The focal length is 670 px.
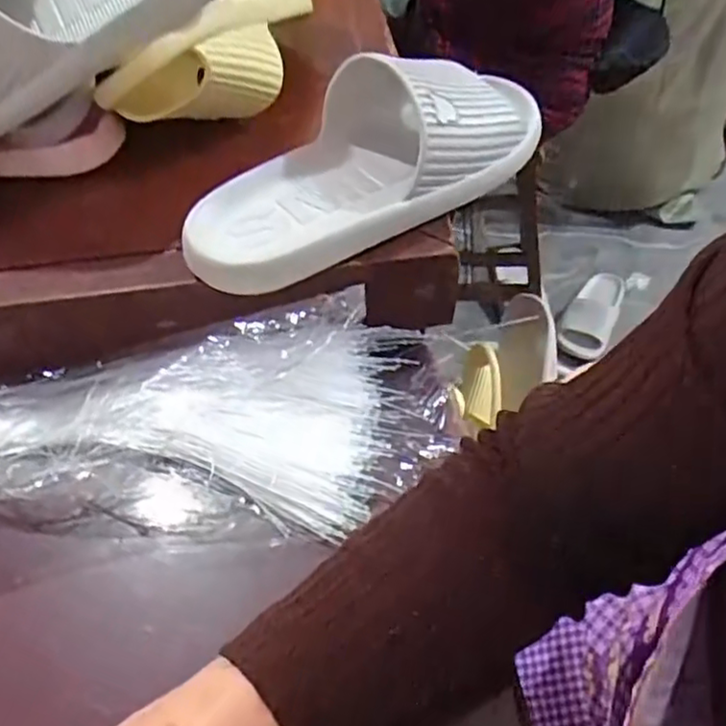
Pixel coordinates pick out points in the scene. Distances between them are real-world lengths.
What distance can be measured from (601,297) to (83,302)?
4.279ft

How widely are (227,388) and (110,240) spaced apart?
12.5 centimetres

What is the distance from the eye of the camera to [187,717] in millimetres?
234

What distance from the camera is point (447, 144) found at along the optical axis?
0.398 m

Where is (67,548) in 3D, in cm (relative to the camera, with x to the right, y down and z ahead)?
(-16.5, 10.4, 37.2)

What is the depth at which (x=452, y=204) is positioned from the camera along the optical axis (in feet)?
1.370

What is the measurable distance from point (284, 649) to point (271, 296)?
191mm

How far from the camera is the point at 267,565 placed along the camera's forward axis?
36.5 centimetres

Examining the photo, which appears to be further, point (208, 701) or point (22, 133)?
point (22, 133)

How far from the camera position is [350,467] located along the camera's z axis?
38.4cm

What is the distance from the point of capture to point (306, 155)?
43.6 cm

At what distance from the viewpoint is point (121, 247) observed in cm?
42.2

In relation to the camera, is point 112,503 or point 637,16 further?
point 637,16

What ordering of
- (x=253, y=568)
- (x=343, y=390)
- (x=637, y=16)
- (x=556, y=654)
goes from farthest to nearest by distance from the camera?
1. (x=637, y=16)
2. (x=343, y=390)
3. (x=253, y=568)
4. (x=556, y=654)

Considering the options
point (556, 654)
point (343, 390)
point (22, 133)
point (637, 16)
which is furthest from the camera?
point (637, 16)

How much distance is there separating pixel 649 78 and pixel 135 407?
1.154 m

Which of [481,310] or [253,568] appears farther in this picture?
[481,310]

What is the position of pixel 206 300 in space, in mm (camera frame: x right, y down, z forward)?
(-95, -38, 404)

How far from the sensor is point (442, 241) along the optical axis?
40.8cm

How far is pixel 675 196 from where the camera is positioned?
69.13 inches

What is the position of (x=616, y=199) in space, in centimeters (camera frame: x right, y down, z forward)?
(63.2, -40.9, 166.2)

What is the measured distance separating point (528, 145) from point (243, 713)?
373 mm

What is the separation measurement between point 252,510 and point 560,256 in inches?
56.73
